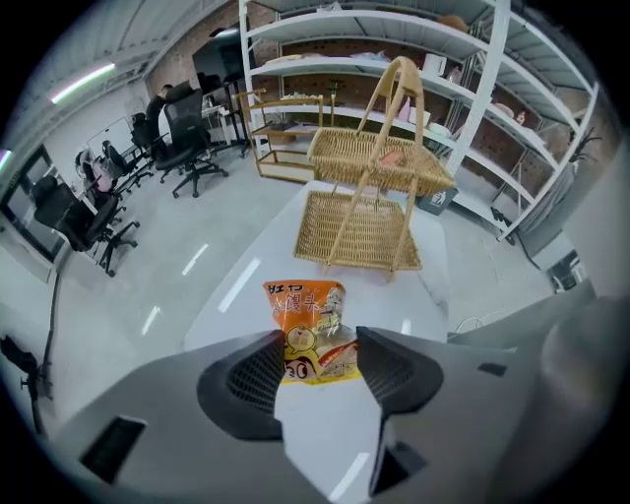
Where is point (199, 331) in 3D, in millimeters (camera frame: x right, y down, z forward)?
(-238, 155, 231)

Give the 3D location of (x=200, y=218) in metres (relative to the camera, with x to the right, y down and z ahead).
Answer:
(-0.981, -0.306, 1.030)

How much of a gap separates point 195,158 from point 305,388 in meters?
2.039

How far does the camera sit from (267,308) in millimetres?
269

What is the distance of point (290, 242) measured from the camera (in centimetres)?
35.4

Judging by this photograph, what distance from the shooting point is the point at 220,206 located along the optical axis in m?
1.106

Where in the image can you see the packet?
[306,306]

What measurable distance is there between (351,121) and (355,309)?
79.61 inches

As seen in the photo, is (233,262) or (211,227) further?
(211,227)

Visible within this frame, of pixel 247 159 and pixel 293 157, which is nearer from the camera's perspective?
pixel 293 157

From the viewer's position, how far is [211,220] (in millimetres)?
1015

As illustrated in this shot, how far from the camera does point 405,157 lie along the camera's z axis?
220mm

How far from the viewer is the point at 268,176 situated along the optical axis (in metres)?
1.338

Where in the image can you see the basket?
(345, 158)

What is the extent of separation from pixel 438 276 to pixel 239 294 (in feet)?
1.533

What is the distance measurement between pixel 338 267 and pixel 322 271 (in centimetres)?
3.6

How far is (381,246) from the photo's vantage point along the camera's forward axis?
0.326m

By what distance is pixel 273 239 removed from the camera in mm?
358

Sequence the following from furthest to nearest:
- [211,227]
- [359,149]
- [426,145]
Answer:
[426,145] → [211,227] → [359,149]
